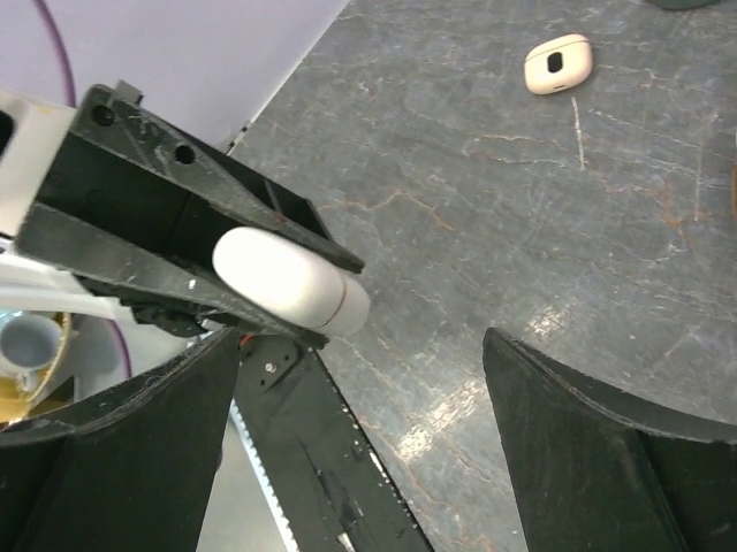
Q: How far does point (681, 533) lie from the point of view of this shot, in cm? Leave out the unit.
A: 6.0
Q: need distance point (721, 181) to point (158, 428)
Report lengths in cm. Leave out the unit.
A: 37.3
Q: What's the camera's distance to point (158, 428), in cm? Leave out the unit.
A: 9.2
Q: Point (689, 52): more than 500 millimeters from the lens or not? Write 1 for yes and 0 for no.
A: 0
